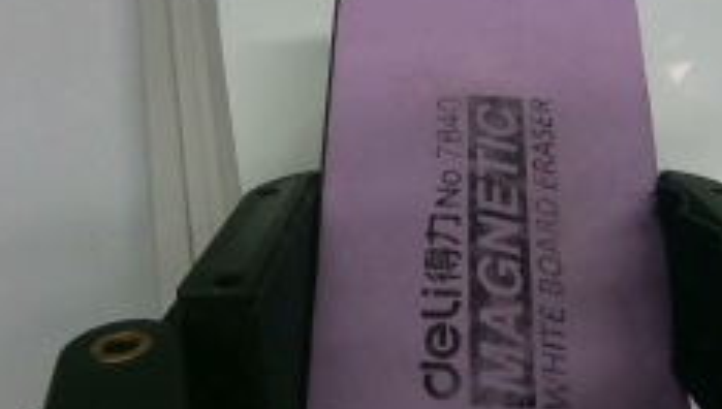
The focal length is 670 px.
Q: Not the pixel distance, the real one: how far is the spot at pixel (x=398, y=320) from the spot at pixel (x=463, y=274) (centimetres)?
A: It's about 1.0 cm.
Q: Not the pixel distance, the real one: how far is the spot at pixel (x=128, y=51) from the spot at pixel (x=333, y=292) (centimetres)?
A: It's about 11.0 cm.
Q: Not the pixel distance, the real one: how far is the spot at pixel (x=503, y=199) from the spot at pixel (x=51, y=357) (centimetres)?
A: It's about 9.7 cm.
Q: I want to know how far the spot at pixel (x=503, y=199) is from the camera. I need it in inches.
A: I'd say 3.4 in.
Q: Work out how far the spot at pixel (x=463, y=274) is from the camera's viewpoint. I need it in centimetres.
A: The depth is 8.3 cm.
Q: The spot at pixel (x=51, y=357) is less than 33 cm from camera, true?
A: yes
